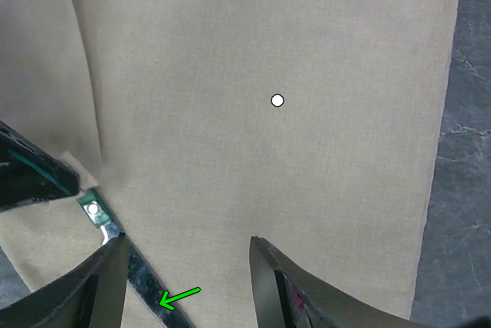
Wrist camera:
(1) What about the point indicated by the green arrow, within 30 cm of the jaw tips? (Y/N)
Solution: Y
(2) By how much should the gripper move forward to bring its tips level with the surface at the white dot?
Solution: Around 13.4 cm
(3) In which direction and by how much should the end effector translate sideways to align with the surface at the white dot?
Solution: 5.8 cm to the right
